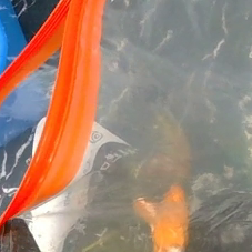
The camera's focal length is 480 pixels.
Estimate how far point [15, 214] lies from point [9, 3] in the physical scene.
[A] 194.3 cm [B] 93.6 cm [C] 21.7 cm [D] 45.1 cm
D

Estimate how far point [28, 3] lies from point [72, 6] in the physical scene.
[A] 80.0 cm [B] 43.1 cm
B

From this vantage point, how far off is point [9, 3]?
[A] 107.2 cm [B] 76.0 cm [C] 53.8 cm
C

